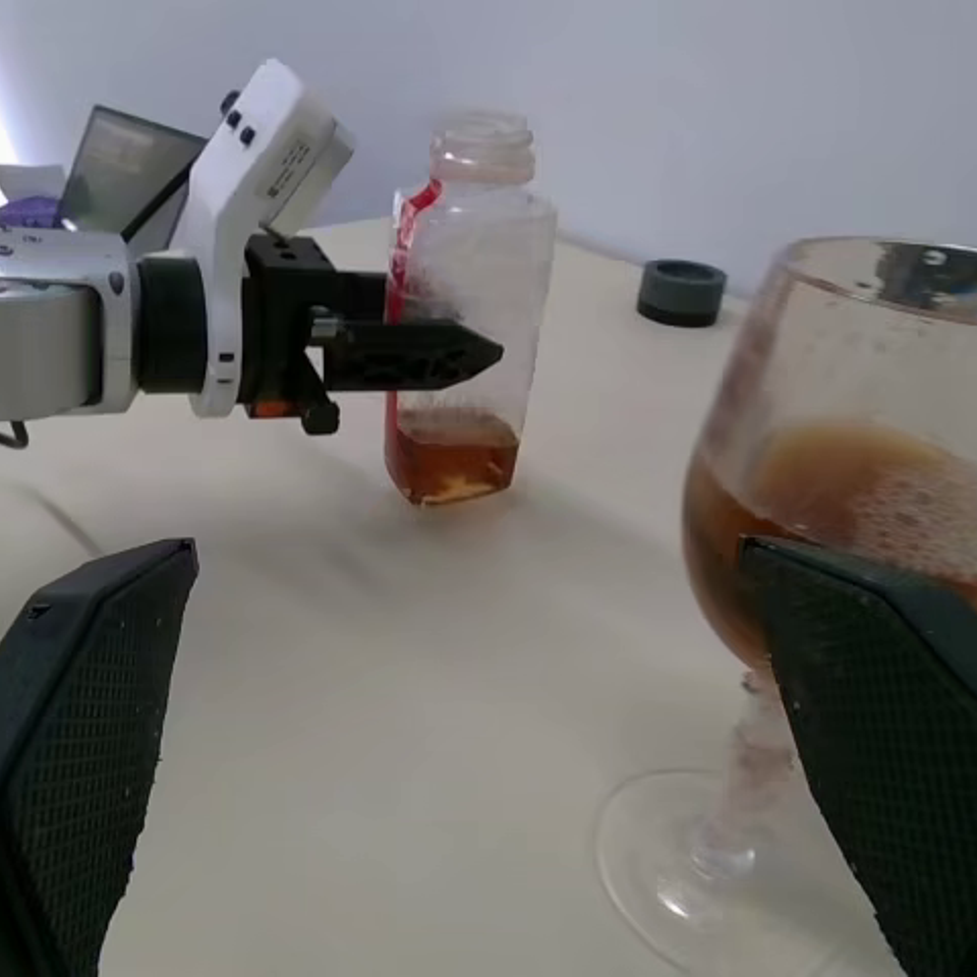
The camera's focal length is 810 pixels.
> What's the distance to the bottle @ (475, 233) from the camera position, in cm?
About 30.2 centimeters.
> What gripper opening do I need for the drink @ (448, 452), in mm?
The drink @ (448, 452): about 63 millimeters.
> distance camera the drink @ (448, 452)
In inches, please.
Depth: 14.4 inches.
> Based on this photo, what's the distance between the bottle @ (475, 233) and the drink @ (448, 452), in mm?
~103 millimeters
